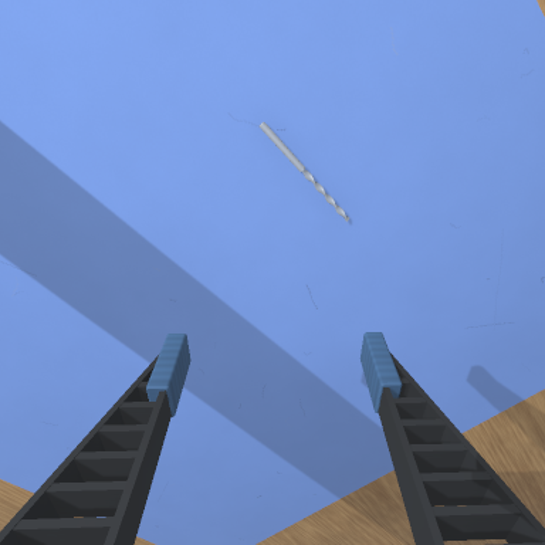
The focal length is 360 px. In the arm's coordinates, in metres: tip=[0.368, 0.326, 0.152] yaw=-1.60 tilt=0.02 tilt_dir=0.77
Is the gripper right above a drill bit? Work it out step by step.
Drill bit: pixel (300, 166)
Going straight down, the gripper lands at: (279, 245)
Offset right in the picture ≈ 0.009 m
Offset up in the picture ≈ 0.040 m
Picture right, in the arm's axes = (cos(yaw), sin(yaw)) = (cos(-1.60), sin(-1.60)) = (-0.029, -1.000)
Picture up, in the arm's axes = (-sin(yaw), cos(yaw)) = (1.000, -0.029)
Move = offset right × picture right + offset up × picture up = 0.009 × (-0.029, -1.000) + 0.040 × (1.000, -0.029) = (0.040, -0.010) m
Goal = tip + move = (0.368, 0.326) + (0.040, -0.010) = (0.408, 0.316) m
Distance to move = √(0.040² + (-0.010)²) = 0.041 m
Lined up (within 0.02 m)? 0.041 ≥ 0.02, so no
